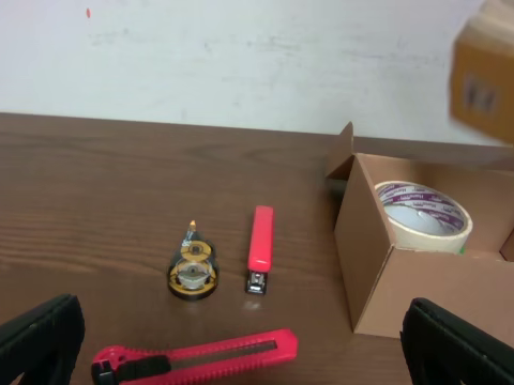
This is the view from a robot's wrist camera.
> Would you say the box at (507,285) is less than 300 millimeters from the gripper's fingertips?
yes
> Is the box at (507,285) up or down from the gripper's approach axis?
down
